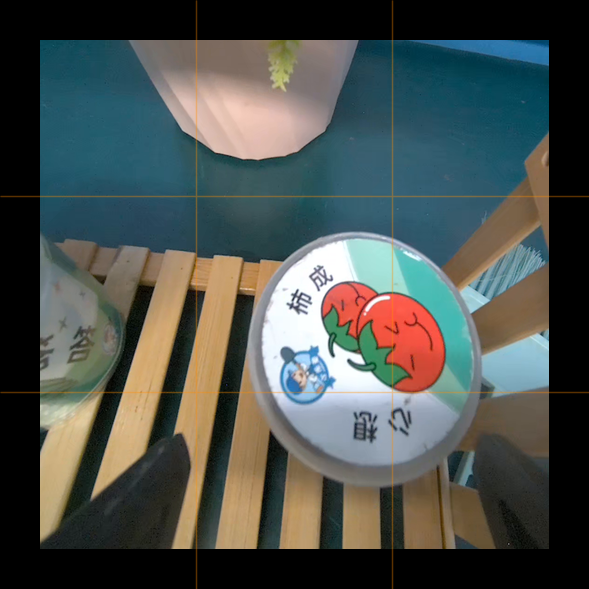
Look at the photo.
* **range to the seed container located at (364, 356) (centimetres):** 10.8
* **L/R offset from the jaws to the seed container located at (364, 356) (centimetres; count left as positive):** -1.2
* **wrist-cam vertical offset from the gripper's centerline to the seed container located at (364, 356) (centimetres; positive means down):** -1.7
